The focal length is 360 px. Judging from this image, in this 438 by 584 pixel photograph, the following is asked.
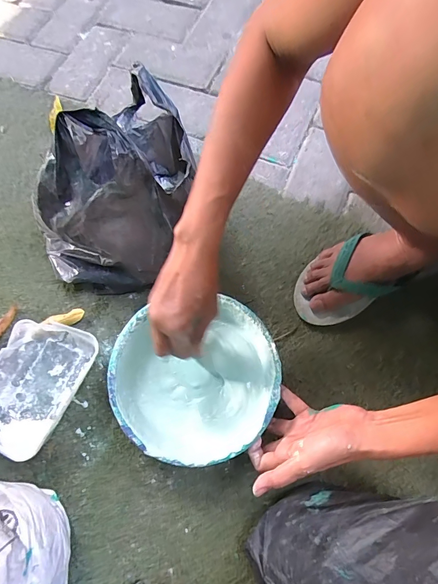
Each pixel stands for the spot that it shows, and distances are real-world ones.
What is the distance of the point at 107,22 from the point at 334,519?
987 mm

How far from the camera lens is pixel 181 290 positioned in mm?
352

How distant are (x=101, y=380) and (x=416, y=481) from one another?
1.376ft

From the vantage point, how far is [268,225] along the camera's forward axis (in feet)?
1.877

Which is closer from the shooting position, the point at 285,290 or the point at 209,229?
the point at 209,229

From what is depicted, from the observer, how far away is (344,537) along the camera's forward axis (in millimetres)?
286

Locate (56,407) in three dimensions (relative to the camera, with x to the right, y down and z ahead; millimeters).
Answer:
(-215, 152, 467)

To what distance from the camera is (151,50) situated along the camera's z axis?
28.98 inches

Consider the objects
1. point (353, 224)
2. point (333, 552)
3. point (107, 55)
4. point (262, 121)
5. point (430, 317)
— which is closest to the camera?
point (333, 552)

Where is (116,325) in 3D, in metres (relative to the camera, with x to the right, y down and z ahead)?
(-0.148, 0.048, 0.513)

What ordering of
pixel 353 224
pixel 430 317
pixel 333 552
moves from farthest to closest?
pixel 353 224 → pixel 430 317 → pixel 333 552

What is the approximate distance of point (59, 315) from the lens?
1.683 ft

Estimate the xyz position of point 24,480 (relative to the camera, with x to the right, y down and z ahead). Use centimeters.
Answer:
(-24.0, 23.4, 43.4)

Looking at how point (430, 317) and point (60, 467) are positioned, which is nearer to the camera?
point (60, 467)

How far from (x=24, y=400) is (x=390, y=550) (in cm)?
44.4

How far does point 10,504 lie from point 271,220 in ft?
1.643

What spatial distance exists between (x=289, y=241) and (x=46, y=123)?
501 mm

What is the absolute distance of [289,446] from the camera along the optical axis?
0.370 meters

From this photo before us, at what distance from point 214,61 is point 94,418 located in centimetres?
69.5

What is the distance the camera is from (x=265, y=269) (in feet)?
1.796

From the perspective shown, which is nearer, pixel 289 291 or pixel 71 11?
pixel 289 291

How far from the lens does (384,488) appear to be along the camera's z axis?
43.2 cm

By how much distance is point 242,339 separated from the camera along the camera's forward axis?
0.455 metres
